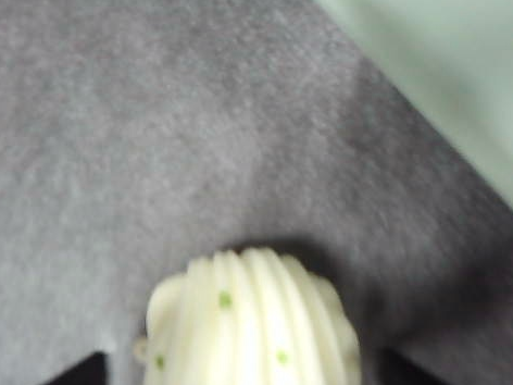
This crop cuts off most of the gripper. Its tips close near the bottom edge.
- Straight-line distance, gripper fingertips to the white ridged bun at (249, 370)?
- about 1.9 cm
